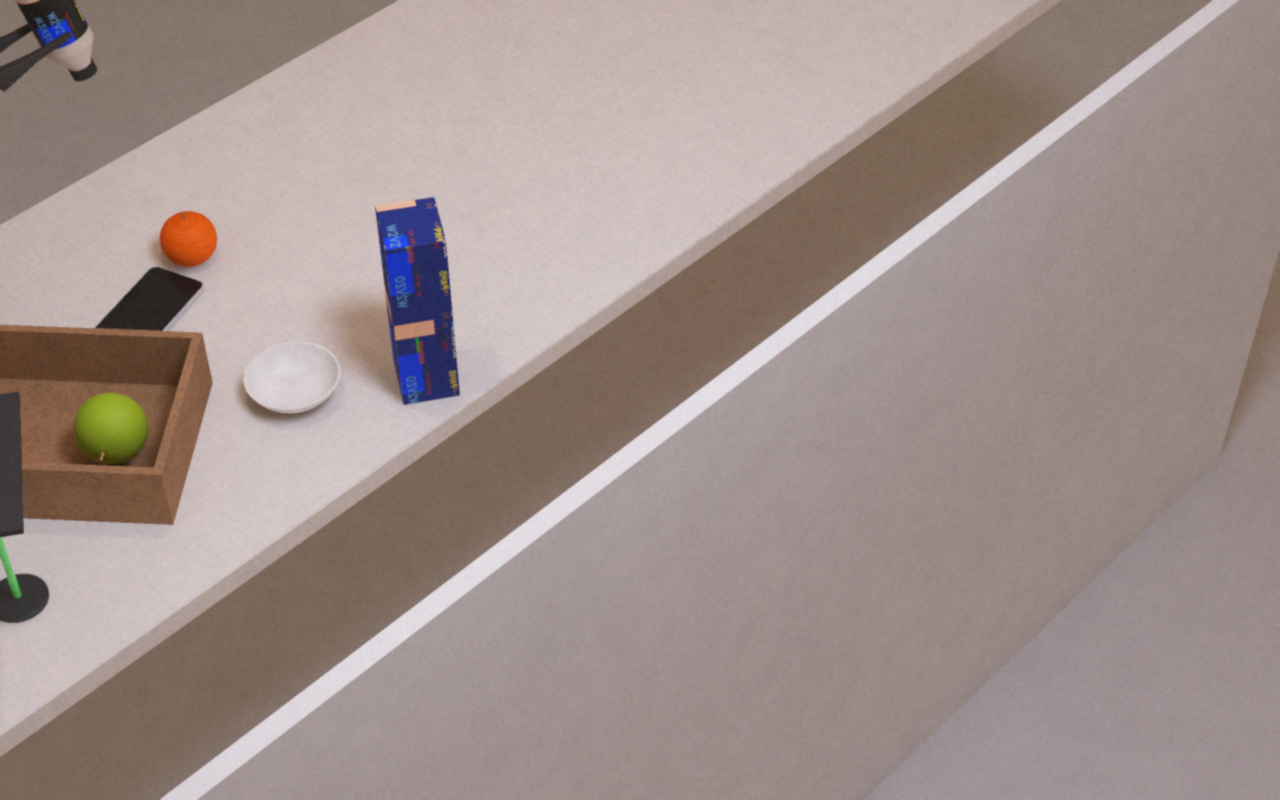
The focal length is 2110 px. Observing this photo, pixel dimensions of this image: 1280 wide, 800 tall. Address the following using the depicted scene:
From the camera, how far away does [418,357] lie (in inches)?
85.86

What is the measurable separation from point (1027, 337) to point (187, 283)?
93.8cm

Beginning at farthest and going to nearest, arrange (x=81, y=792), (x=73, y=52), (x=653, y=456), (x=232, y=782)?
(x=81, y=792)
(x=73, y=52)
(x=653, y=456)
(x=232, y=782)

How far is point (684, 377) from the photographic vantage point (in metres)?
3.290

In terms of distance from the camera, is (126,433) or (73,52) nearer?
(126,433)

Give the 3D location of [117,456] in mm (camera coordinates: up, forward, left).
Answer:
(-57, 2130, 528)

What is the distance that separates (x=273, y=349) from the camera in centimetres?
224.8

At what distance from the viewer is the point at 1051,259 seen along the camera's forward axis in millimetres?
2284

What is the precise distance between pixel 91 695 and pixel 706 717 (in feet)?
3.416

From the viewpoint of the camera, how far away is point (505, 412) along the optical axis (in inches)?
127.49

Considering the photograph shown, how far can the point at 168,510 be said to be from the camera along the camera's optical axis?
6.873ft

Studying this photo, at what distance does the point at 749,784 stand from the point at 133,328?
86.3 cm

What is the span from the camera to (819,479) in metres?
2.129

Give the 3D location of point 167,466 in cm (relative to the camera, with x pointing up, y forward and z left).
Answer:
(-6.6, 207.9, 46.6)

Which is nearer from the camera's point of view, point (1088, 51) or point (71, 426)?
point (71, 426)

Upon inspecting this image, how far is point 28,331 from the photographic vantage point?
7.208ft

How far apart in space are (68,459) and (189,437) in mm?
129
